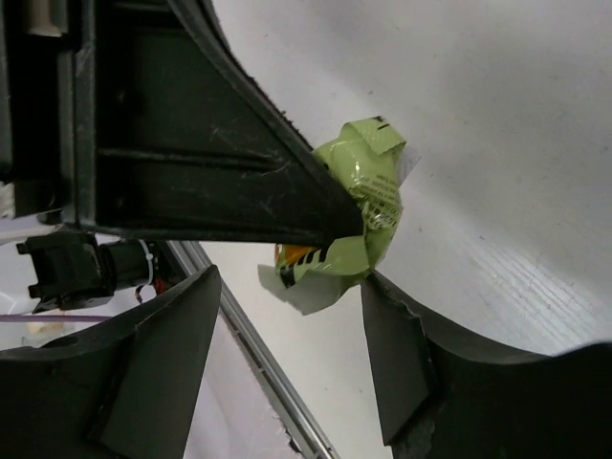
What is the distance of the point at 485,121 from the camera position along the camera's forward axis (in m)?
0.199

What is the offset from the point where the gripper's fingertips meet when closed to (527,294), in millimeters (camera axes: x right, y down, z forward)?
(124, 15, 49)

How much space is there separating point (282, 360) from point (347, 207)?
0.272 metres

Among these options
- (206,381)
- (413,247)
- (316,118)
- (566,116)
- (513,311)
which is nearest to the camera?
(566,116)

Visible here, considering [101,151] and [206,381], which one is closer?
[101,151]

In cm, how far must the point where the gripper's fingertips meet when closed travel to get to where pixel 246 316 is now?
25.2

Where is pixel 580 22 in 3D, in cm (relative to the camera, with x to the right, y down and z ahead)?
(12.3, -9.5, 16.6)

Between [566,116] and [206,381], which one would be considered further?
[206,381]

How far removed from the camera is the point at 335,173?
0.117 metres

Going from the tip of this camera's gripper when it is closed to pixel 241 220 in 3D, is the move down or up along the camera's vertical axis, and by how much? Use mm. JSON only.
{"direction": "up", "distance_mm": 21}

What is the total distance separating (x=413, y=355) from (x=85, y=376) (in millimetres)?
60

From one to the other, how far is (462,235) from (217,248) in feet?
0.859

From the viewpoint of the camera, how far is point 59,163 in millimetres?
106

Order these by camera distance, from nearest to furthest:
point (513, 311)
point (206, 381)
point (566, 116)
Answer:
point (566, 116) < point (513, 311) < point (206, 381)

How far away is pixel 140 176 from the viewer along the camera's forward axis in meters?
0.112

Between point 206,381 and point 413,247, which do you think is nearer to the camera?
point 413,247

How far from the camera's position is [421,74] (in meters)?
0.220

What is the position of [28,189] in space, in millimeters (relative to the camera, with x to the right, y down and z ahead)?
(-71, -12, 95)

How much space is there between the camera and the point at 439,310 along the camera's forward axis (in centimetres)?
23.5

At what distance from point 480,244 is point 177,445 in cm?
18.1

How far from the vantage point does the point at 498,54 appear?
0.625ft

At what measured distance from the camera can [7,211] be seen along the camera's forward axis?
0.093 metres

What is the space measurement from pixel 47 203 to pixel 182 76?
0.051 metres

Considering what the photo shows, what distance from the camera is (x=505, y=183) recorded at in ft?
0.647

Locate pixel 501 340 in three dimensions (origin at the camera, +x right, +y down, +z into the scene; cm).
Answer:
(11.1, 6.0, 21.1)

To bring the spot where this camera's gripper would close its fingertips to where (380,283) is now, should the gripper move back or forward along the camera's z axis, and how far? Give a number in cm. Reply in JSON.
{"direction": "back", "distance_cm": 2.7}

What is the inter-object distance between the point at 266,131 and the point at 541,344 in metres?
0.184
